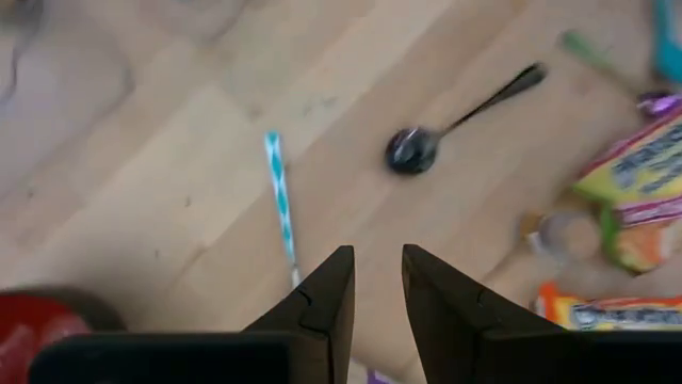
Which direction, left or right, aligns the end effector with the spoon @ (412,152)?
right
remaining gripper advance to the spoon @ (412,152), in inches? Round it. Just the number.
7
